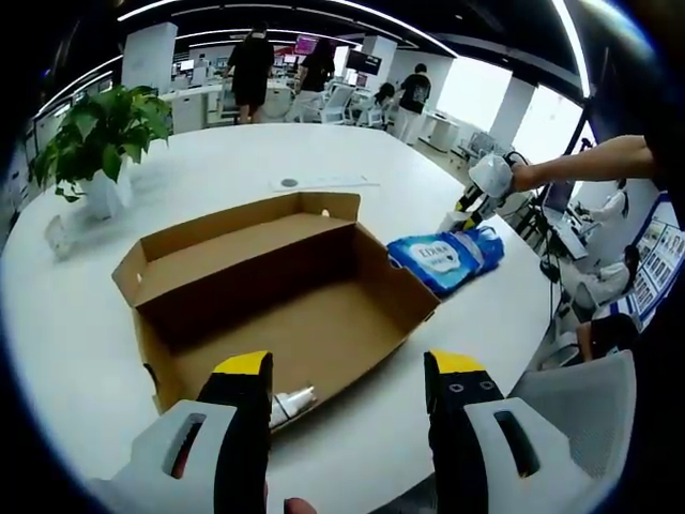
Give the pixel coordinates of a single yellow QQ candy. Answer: I can't find the single yellow QQ candy in this picture.
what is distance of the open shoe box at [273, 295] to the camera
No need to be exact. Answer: The depth at the open shoe box at [273, 295] is 28 cm.
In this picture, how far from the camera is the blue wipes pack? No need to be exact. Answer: From where the picture was taken, the blue wipes pack is about 39 cm away.
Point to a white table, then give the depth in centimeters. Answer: [214, 171], 48 cm
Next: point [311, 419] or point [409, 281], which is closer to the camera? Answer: Between point [311, 419] and point [409, 281], the lens is nearest to point [311, 419].
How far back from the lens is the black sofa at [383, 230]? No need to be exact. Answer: I don't see a black sofa.
